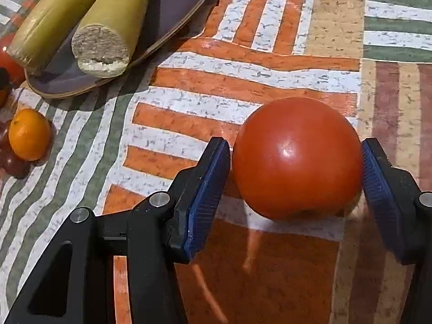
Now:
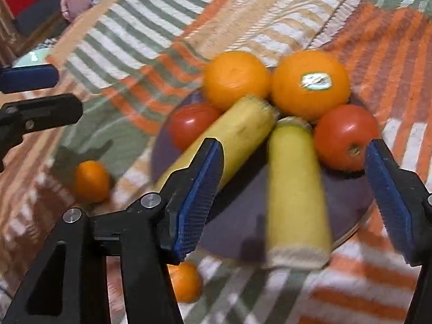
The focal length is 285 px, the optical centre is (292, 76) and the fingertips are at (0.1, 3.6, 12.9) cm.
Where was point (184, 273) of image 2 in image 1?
[30, 119]
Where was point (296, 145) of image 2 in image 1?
out of view
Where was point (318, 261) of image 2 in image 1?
[116, 54]
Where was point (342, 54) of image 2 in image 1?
out of view
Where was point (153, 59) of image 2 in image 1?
out of view
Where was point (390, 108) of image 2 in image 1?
out of view
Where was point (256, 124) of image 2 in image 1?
out of view
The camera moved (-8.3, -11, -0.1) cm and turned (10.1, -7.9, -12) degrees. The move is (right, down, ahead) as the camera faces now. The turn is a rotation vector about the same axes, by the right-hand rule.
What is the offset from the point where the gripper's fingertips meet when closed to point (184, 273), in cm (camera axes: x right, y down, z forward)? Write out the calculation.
In image 1: (30, 119)
Lens distortion: too large to triangulate
Depth by eye ≈ 14.0 cm
Right of the camera ≈ -6.9 cm
Down from the camera ≈ 12.6 cm
From the fingertips = (right, down, depth) − fingertips = (-6.9, 12.6, 14.0) − (0.1, 3.6, 12.9) = (-7.0, 9.0, 1.1) cm
Between the fingers? no
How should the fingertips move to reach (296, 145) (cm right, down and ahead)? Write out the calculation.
In image 1: out of view, so can't triangulate
Depth by eye ≈ 19.8 cm
Right of the camera = (x − centre x) × depth / focal length = (296 − 292) × 19.8 / 285 = 0.3 cm
Down from the camera = (y − centre y) × depth / focal length = (145 − 76) × 19.8 / 285 = 4.8 cm
From the fingertips = (right, down, depth) − fingertips = (0.3, 4.8, 19.8) − (0.1, 3.6, 12.9) = (0.2, 1.2, 6.9) cm
Between the fingers? no
